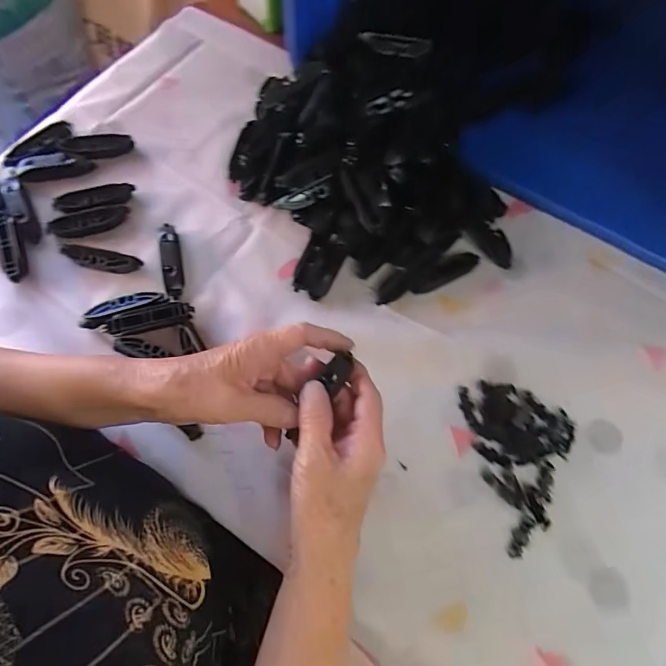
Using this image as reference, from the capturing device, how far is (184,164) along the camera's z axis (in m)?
0.483

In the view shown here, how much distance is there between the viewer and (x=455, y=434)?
391mm

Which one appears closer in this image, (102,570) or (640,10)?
(102,570)

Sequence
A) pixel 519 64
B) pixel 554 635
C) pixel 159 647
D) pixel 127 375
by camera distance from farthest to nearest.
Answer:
pixel 519 64, pixel 554 635, pixel 127 375, pixel 159 647

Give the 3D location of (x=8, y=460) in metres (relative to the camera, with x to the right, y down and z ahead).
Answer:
(-0.191, 0.075, 0.253)

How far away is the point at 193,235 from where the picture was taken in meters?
0.450

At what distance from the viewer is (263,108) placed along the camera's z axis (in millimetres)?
490

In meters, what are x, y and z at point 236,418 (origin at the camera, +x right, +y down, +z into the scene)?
(-0.067, 0.060, 0.301)

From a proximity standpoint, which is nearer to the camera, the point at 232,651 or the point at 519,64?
the point at 232,651

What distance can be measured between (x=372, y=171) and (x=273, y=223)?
0.384 ft

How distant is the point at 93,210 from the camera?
44.0 cm

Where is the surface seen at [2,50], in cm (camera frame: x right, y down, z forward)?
(-58.5, -50.1, 76.4)

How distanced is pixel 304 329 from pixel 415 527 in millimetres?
188

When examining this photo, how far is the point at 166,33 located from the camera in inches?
21.83

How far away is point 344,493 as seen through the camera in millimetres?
273

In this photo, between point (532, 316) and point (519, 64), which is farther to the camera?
point (519, 64)

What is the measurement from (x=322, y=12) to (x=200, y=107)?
0.619 feet

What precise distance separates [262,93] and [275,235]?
184mm

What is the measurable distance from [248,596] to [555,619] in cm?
25.7

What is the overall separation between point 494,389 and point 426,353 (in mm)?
70

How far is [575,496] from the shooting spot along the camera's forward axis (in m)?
0.368

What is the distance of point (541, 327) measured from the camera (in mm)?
420

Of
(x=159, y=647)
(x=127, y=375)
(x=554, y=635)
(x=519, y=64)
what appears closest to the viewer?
(x=159, y=647)
